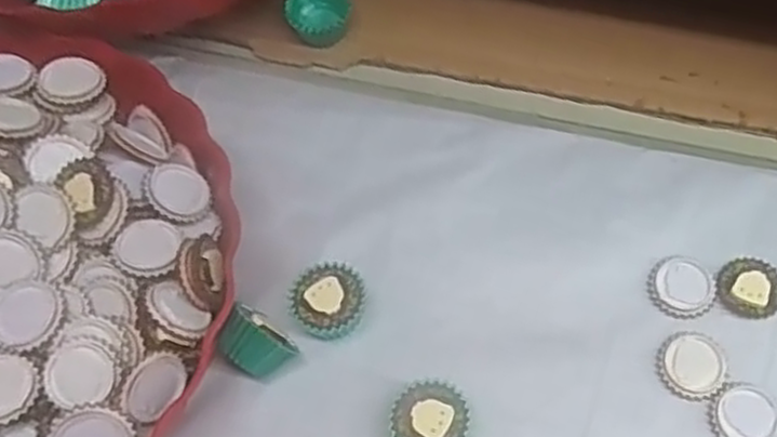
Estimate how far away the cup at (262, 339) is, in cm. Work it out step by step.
Edge pixels: (234, 305), (297, 357)
Actual span ≈ 3.4 cm
Apparent span = √((297 − 234)² + (357 − 305)²) = 82 px
Focal length ≈ 800 px
Depth = focal length × actual span ÷ apparent span = 800 × 3.4 ÷ 82 = 33.2 cm
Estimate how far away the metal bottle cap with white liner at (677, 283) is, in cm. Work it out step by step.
Edge pixels: (646, 287), (716, 287)
Actual span ≈ 3.1 cm
Apparent span = 716 − 646 = 70 px
Depth = focal length × actual span ÷ apparent span = 800 × 3.1 ÷ 70 = 35.4 cm
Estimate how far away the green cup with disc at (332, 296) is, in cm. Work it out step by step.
Edge pixels: (328, 262), (328, 340)
Actual span ≈ 3.4 cm
Apparent span = 340 − 262 = 78 px
Depth = focal length × actual span ÷ apparent span = 800 × 3.4 ÷ 78 = 34.9 cm
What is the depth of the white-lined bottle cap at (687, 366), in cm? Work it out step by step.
Edge pixels: (656, 366), (726, 366)
Actual span ≈ 3.0 cm
Apparent span = 726 − 656 = 70 px
Depth = focal length × actual span ÷ apparent span = 800 × 3.0 ÷ 70 = 34.3 cm
